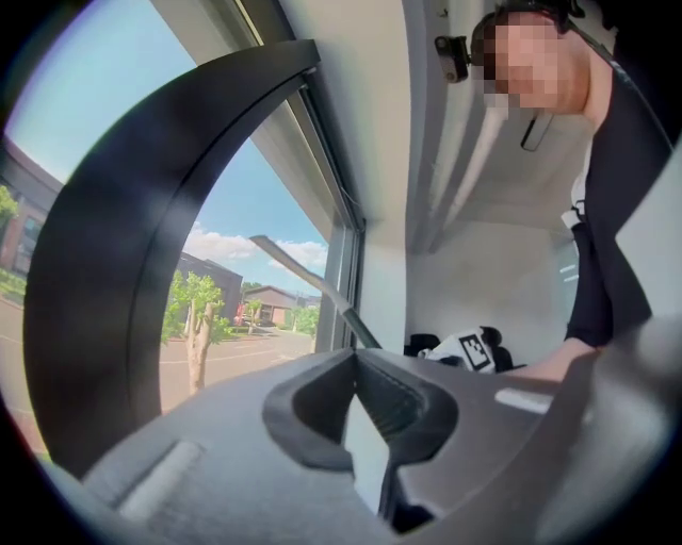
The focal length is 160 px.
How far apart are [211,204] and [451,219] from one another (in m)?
1.441

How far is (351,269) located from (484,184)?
168.0 centimetres

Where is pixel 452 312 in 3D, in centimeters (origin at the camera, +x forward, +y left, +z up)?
(145.2, -105.3, -42.9)

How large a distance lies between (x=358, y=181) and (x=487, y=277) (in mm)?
1735

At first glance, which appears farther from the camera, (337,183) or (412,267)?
(412,267)

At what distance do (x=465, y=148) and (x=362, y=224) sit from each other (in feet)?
2.299

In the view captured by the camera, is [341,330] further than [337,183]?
Yes

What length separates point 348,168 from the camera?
2.106ft

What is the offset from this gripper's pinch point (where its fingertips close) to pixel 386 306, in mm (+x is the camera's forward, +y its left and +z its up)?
(707, -188, -133)

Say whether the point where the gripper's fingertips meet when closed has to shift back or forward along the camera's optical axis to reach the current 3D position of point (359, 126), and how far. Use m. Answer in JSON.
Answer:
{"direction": "forward", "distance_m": 0.342}

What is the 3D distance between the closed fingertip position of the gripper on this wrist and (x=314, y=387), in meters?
0.051

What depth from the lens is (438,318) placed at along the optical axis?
1466 mm

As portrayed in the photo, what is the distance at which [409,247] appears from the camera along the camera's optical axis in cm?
167.2

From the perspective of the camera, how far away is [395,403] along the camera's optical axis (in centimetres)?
6.5

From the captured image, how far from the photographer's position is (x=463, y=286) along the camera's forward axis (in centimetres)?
150.1

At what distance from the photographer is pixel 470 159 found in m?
0.642

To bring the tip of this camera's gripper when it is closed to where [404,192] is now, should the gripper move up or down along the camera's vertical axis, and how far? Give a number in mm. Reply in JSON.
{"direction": "up", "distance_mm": 443}

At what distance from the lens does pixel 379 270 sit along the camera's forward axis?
885 millimetres

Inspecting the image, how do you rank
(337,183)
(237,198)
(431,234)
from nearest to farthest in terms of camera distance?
(237,198) → (337,183) → (431,234)

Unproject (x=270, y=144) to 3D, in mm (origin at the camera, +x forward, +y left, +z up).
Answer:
(409, 251, 405)

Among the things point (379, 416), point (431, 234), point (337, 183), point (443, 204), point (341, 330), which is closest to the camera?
point (379, 416)

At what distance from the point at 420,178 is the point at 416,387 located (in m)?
1.076

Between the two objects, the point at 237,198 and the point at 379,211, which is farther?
the point at 379,211

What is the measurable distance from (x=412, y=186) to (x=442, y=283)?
1.098 meters

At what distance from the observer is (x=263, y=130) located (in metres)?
0.361

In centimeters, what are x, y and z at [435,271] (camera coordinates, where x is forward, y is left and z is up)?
(162.2, -93.4, -1.8)

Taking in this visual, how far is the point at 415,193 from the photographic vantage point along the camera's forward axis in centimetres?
97.3
